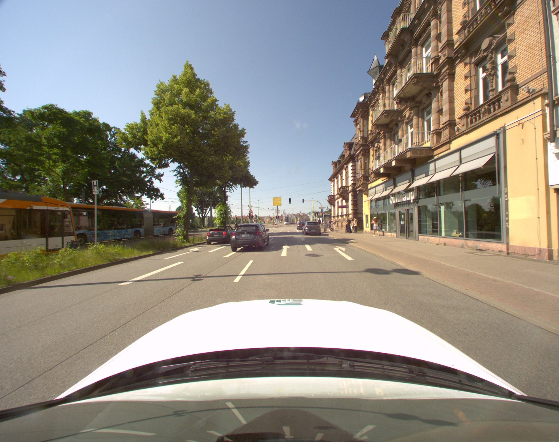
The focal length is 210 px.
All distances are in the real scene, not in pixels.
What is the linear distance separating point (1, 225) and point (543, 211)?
932 inches

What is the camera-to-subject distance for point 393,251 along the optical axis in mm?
9790

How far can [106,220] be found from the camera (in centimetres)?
1979

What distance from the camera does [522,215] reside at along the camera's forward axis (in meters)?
7.57

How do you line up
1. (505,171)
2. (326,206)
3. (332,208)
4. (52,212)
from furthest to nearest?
(326,206), (332,208), (52,212), (505,171)

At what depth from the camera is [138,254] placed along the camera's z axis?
10.3 meters

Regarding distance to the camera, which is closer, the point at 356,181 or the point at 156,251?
the point at 156,251

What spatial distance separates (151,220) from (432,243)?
2730 centimetres

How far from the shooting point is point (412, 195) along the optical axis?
539 inches

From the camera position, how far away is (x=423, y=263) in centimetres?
716

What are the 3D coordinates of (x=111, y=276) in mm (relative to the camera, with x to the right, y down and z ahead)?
(-5248, 1713, 6376)

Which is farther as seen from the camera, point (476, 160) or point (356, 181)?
point (356, 181)

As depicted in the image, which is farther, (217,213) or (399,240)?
(217,213)

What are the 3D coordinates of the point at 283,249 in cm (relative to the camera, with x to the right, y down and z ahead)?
(0, 156, 1117)

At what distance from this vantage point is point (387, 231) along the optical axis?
59.0ft

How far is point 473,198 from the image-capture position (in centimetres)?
1007

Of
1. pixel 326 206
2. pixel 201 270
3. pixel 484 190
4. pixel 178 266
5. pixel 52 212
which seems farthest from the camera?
pixel 326 206

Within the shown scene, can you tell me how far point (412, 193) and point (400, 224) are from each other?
9.94 feet

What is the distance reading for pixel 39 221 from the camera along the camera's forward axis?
10.8m

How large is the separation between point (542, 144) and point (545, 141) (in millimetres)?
97

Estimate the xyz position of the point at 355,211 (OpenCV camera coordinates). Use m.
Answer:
(9.77, -1.12, 28.45)

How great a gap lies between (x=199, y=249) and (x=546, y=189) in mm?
15033

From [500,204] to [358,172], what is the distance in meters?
17.1
